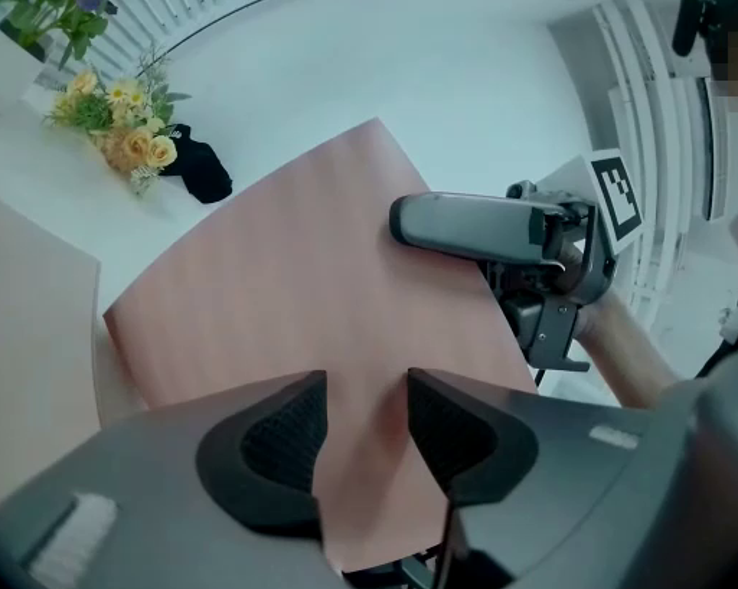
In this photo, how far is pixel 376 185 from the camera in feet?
0.34

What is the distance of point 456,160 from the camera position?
62.8 centimetres

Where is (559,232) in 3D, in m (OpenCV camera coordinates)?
(0.113, -0.033, 0.099)

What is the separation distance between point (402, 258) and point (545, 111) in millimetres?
1307

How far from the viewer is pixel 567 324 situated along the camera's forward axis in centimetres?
11.4

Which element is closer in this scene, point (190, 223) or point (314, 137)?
point (190, 223)

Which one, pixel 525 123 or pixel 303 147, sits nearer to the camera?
pixel 303 147

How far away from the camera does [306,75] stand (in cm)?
40.5

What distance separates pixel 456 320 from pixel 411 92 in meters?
0.75

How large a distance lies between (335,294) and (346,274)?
0.040 ft

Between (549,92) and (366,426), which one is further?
(549,92)

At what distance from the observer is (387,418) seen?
11.5 cm

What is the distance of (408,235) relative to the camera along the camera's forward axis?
0.09 m

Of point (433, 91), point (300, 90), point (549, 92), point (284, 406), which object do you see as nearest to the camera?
point (284, 406)

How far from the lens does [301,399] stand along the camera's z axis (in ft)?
0.28

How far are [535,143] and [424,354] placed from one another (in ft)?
3.82

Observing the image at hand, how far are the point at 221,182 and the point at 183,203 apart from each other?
15.0 centimetres

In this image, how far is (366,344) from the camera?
11.4 centimetres

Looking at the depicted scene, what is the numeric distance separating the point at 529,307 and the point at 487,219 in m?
0.07

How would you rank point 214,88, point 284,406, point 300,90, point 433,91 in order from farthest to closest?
point 433,91
point 300,90
point 214,88
point 284,406

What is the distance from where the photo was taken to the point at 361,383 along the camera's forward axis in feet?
0.38

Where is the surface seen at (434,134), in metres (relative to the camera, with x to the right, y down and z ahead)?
(0.215, -0.516, 0.573)

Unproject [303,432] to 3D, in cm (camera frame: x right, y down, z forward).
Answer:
(-2.8, 6.0, 8.6)
